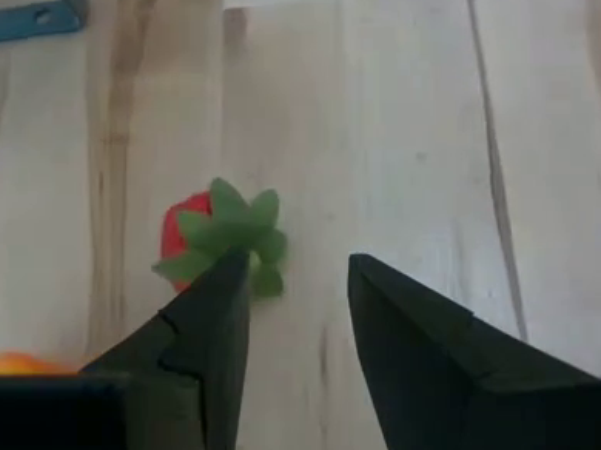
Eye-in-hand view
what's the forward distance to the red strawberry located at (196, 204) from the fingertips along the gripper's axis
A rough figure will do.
39 mm

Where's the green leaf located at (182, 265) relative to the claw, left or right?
left

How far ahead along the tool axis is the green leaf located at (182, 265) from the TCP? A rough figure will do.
27 mm

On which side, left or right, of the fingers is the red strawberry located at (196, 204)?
left

